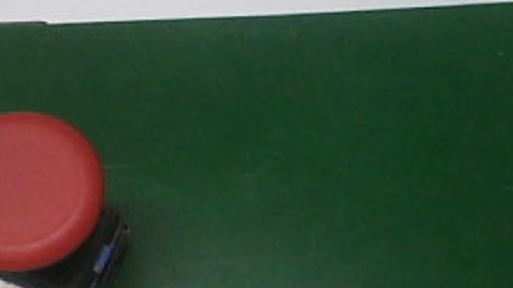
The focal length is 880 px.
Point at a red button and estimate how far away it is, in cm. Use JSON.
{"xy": [20, 184], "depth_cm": 20.3}
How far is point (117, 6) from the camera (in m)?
0.381
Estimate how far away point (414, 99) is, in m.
0.300
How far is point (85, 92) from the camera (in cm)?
29.2
